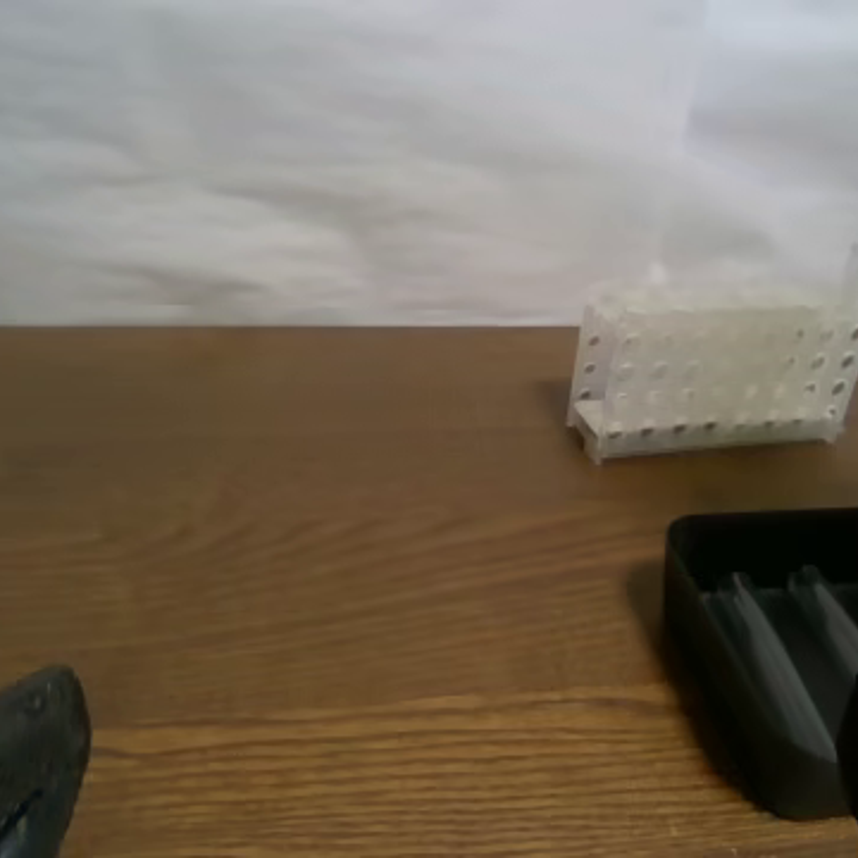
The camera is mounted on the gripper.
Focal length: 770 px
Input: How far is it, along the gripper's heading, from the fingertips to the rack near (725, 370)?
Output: 37.3 centimetres
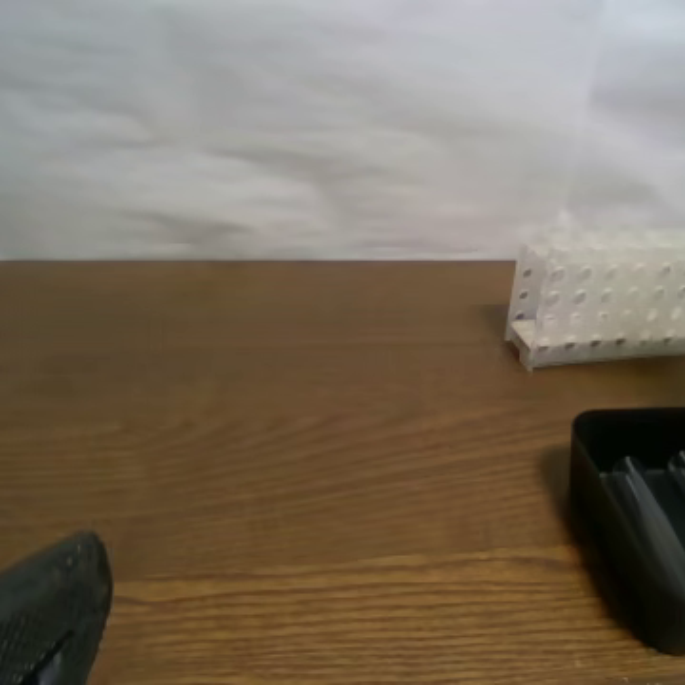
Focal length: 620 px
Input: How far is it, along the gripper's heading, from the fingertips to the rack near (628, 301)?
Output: 37.5 centimetres
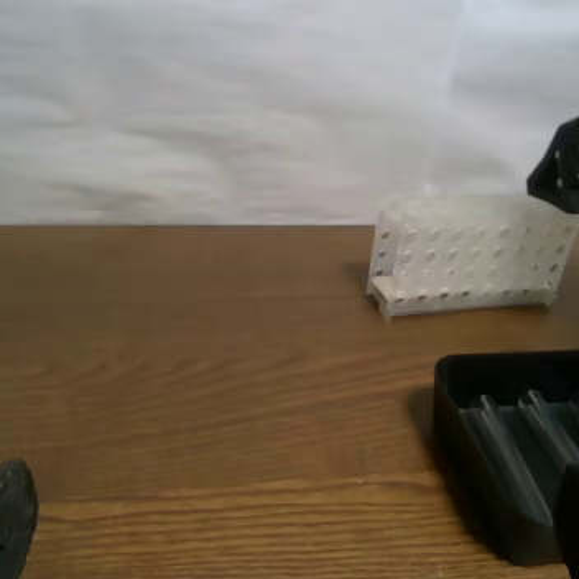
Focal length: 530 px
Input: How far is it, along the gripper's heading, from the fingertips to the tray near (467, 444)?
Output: 17.1 centimetres
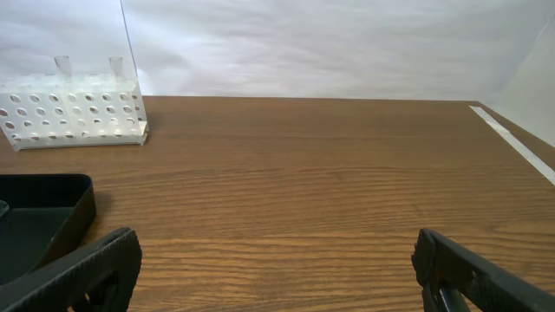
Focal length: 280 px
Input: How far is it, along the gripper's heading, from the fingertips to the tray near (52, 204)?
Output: 14.9 centimetres
